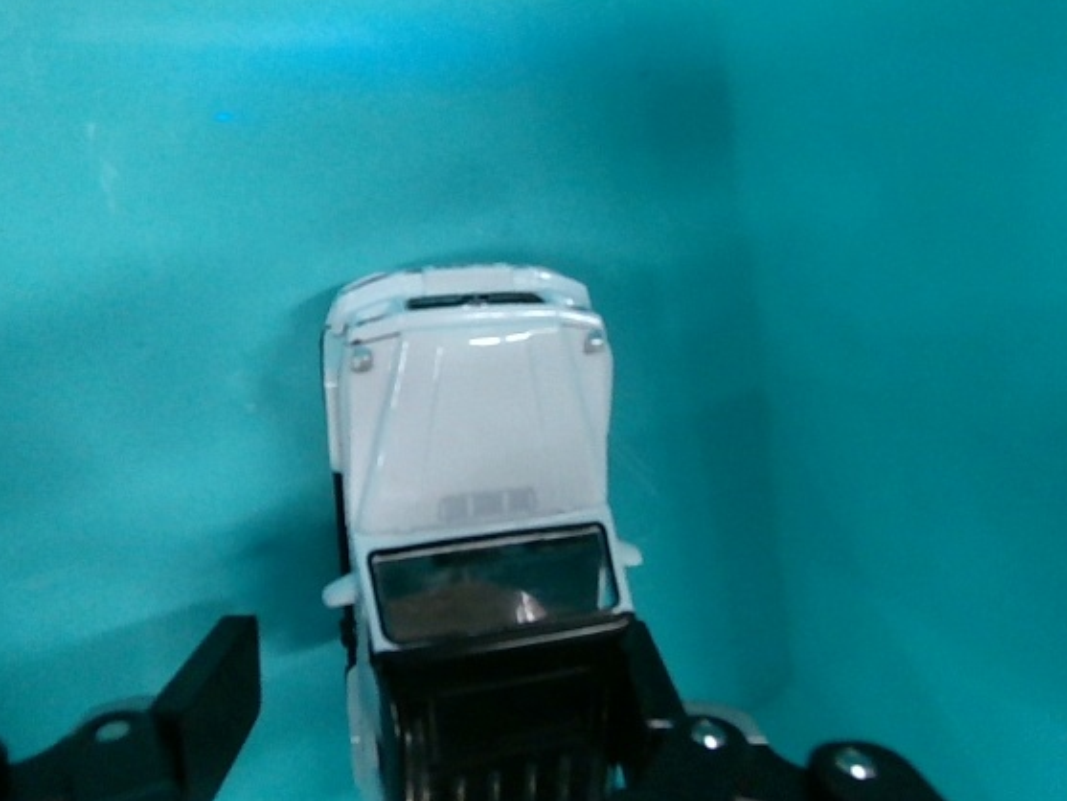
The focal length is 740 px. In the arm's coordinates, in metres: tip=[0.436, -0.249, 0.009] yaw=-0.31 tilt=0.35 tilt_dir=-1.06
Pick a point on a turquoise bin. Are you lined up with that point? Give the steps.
Turquoise bin: pixel (799, 140)
Going straight down, the gripper lands at: (438, 648)
Offset right in the image ≈ 0.072 m
Offset up in the image ≈ 0.106 m
Image right, in the arm's axes = (cos(yaw), sin(yaw)) = (cos(-0.31), sin(-0.31)) = (0.952, -0.305)
Image up, in the arm's axes = (-sin(yaw), cos(yaw)) = (0.305, 0.952)
Move = offset right × image right + offset up × image up = 0.072 × (0.952, -0.305) + 0.106 × (0.305, 0.952) = (0.101, 0.079) m
New position = tip + move = (0.436, -0.249) + (0.101, 0.079) = (0.537, -0.170) m
Length of the move = √(0.101² + 0.079²) = 0.128 m
Lined up (within 0.02 m)? 0.128 ≥ 0.02, so no
